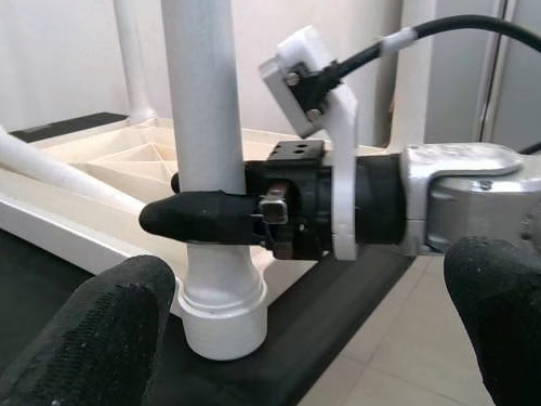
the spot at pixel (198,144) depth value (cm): 22
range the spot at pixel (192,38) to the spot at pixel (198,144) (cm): 5
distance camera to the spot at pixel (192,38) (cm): 20
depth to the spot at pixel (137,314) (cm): 8
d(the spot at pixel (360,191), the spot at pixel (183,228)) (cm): 9
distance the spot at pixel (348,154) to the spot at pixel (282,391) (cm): 14
